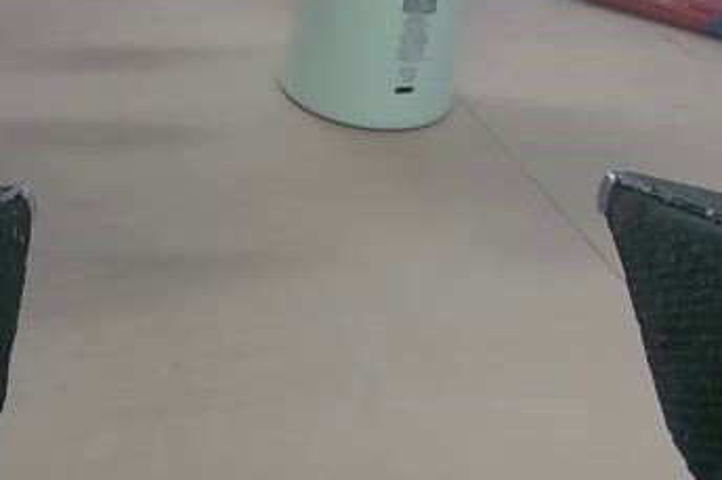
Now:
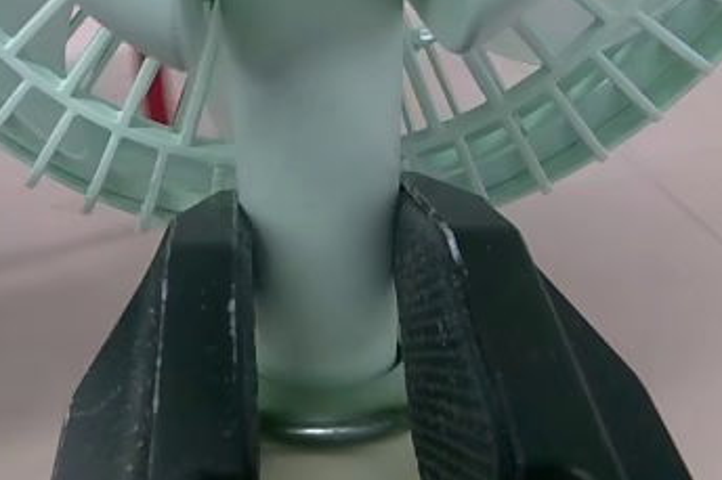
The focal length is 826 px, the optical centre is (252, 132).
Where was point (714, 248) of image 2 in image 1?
[573, 230]
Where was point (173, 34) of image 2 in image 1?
moved
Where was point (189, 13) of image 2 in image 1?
moved
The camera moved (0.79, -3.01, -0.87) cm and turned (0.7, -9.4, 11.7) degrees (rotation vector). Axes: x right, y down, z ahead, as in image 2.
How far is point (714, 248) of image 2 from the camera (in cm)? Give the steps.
Same point in image 1: (573, 230)
Lens distortion: small
Corrected for the turn = (573, 230) rotated by (-0.7, 9.4, -11.7) degrees = (757, 161)
Shift in y = 161 − 248 = -87 px
Pixels from centre = 161 − 132 = 29 px
Depth = (focal length × move down − pixels from centre × move ahead) / shift = (826 × (-3.01) − 29 × (-0.87)) / (-87) = (-2486.26 − (-25.23)) / (-87) = -2461.03 / (-87) = 28.3 cm
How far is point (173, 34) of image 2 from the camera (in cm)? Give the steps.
Same point in image 1: it moved, so can't triangulate
Depth ≈ 6.7 cm
